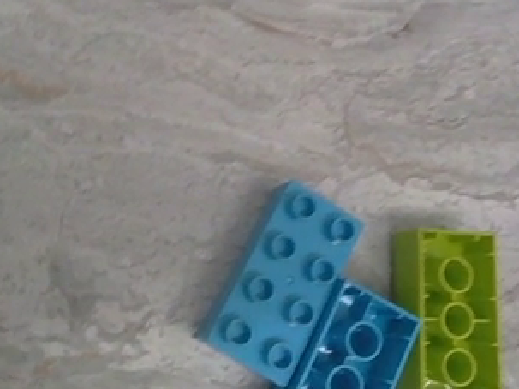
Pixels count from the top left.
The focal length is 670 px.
For horizontal centring in the image, the lime green brick at (446, 271) has to move to the left.
To reach the blue brick at (285, 280), the lime green brick at (446, 271) would have to move horizontally in the image, toward the left.
